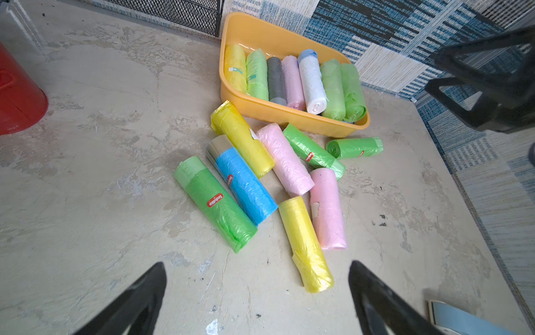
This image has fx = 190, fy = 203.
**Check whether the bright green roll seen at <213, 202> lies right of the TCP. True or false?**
false

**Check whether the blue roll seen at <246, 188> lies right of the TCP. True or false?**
false

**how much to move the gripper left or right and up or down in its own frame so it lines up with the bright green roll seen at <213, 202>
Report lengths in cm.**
left 6.3 cm and down 7.9 cm

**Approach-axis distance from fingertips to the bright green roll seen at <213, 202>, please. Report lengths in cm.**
15.0 cm

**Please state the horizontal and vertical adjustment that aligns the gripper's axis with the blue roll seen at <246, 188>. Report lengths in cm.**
left 1.9 cm and down 7.5 cm

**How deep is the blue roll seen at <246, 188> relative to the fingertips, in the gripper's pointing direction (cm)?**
17.8 cm

